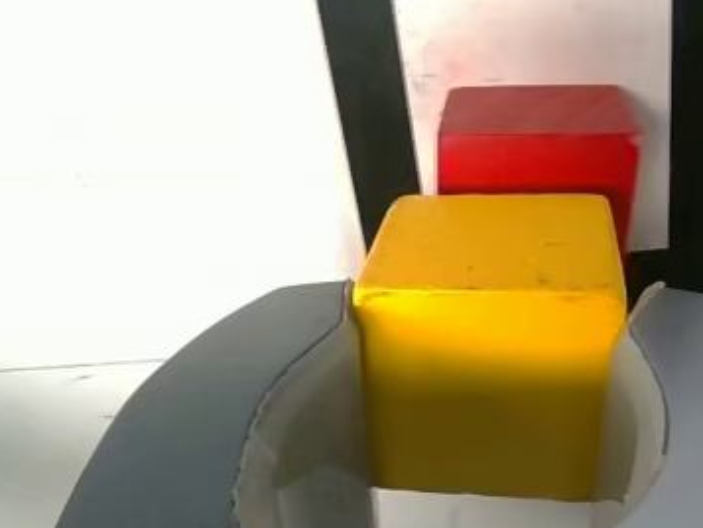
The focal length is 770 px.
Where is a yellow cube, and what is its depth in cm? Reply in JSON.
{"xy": [487, 296], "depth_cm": 11.0}
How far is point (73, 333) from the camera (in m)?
0.247
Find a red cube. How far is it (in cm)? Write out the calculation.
Position in the image: (512, 138)
Endpoints: (437, 145), (636, 171)
Size in pixels = √((636 - 437)² + (171 - 145)²) = 201 px
Actual size ≈ 3.9 cm
Depth = focal length × actual size / size in pixels = 770 × 3.9 / 201 = 14.9 cm
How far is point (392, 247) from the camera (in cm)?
12.5
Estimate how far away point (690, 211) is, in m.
0.193
